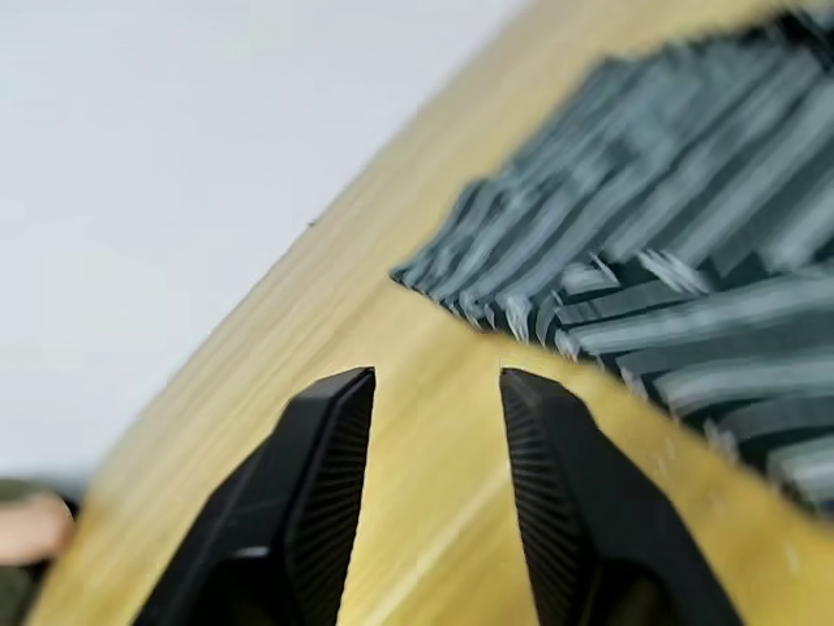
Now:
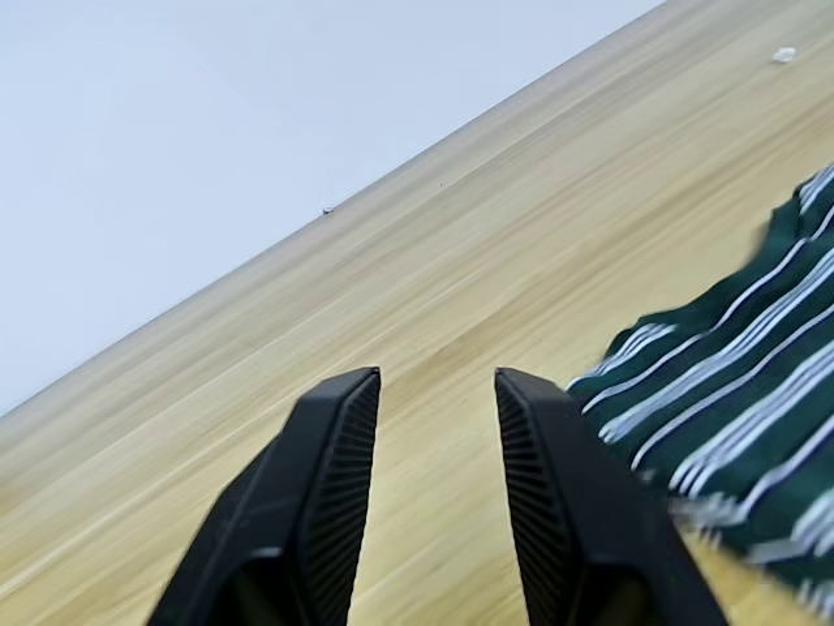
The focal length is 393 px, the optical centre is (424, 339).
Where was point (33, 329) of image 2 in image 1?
[108, 350]
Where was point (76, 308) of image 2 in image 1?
[136, 326]
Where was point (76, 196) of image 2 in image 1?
[112, 236]
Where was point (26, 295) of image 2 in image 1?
[97, 323]
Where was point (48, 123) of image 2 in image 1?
[76, 184]
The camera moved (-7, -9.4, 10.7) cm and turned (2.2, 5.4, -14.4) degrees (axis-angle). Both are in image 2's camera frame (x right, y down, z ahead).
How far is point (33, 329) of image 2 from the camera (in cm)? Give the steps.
In image 1: (108, 350)
Lens distortion: small
With the camera's turn undone = (108, 350) rotated by (-2.2, -5.4, 14.4) degrees = (49, 276)
Disparity in y = 276 − 329 = -53 px
Pixels from centre = 276 − 339 = -63 px
Depth = (focal length × move down − pixels from centre × move ahead) ÷ disparity = (393 × (-9.4) − (-63) × 10.7) ÷ (-53) = (-3694.2 − (-674.1)) ÷ (-53) = -3020.1 ÷ (-53) = 57.0 cm
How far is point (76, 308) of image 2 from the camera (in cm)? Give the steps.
In image 1: (136, 326)
Lens distortion: small
With the camera's turn undone = (136, 326) rotated by (-2.2, -5.4, 14.4) degrees = (88, 259)
Disparity in y = 259 − 308 = -49 px
Pixels from centre = 259 − 339 = -80 px
Depth = (focal length × move down − pixels from centre × move ahead) ÷ disparity = (393 × (-9.4) − (-80) × 10.7) ÷ (-49) = (-3694.2 − (-856)) ÷ (-49) = -2838.2 ÷ (-49) = 57.9 cm
